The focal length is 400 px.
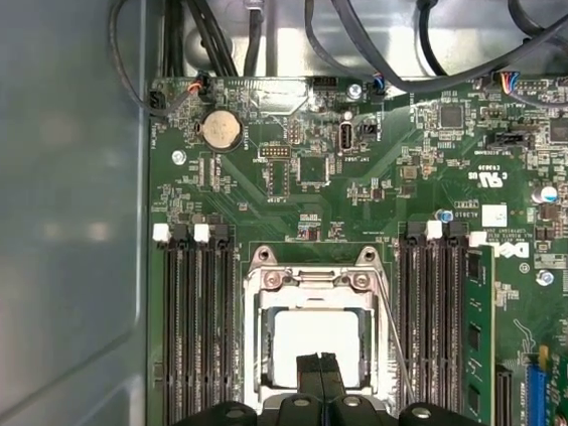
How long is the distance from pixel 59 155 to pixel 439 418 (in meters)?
0.147

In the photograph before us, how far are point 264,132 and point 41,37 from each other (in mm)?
109

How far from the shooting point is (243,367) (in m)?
0.213

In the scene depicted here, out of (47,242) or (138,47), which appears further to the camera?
(138,47)

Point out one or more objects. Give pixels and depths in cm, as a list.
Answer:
- cpu (317, 338): 20.3 cm
- metal-framed socket (259, 307): 21.0 cm
- green memory stick (479, 315): 18.6 cm

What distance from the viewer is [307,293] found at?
205 millimetres

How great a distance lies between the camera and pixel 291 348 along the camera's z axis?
0.204 m

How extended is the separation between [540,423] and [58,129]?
0.833 feet

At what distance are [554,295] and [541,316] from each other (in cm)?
1.3

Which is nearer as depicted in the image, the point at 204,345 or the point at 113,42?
the point at 113,42

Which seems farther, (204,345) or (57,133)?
(204,345)

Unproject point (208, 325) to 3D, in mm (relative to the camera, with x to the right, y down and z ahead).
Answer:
(-40, 60, 213)

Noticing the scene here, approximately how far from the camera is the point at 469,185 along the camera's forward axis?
0.209 meters

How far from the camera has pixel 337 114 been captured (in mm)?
213

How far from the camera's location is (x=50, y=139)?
0.454ft

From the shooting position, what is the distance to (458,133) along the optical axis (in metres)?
0.209

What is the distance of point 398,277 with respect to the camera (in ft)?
0.682

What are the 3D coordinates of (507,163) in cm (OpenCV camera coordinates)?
(11.9, -2.6, 20.8)
